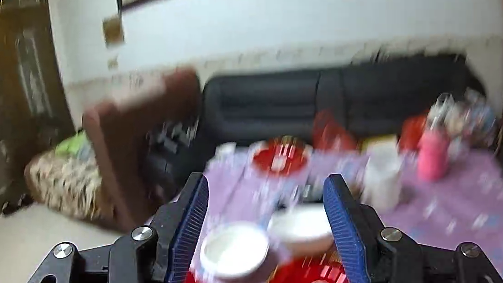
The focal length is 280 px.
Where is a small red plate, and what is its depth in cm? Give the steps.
Pixel: (285, 156)
Edges: (252, 156), (308, 156)
Apparent span = 308 - 252 = 56 px
True span ≈ 17.9 cm
Distance = focal length * true span / apparent span = 280 * 17.9 / 56 = 89.5 cm
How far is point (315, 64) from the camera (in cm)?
186.1
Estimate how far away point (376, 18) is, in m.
1.638
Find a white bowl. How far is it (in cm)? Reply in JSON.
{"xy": [303, 228], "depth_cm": 55.4}
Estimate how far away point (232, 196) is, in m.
0.732
